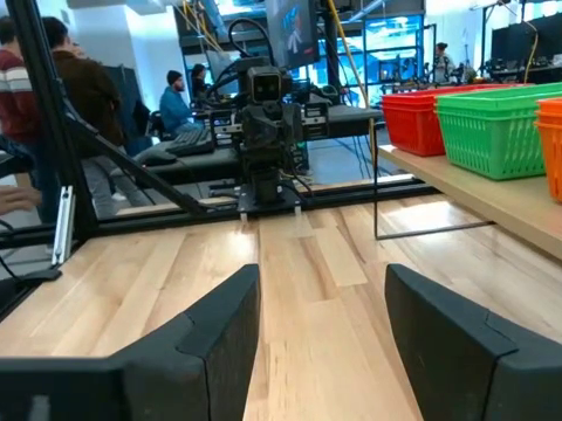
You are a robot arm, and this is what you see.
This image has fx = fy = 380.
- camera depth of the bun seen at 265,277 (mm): No bun in this image.
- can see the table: Yes.
